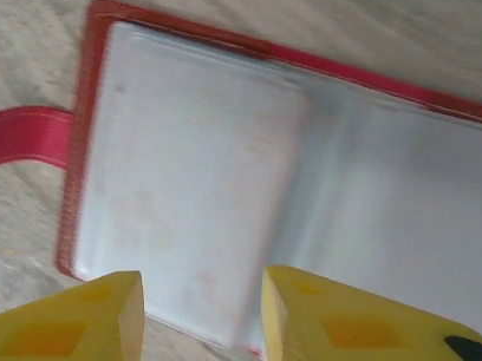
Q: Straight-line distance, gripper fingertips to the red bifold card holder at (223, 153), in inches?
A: The red bifold card holder at (223, 153) is 2.0 in away.
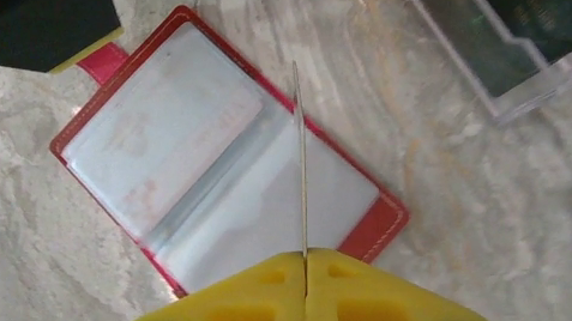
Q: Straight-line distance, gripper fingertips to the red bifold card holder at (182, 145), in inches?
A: The red bifold card holder at (182, 145) is 5.8 in away.
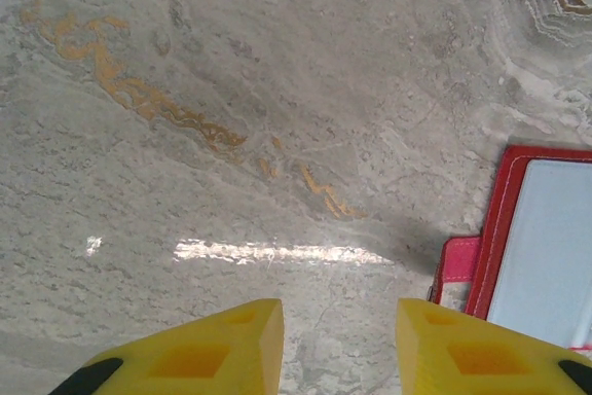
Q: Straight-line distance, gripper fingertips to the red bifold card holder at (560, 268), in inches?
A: The red bifold card holder at (560, 268) is 5.3 in away.
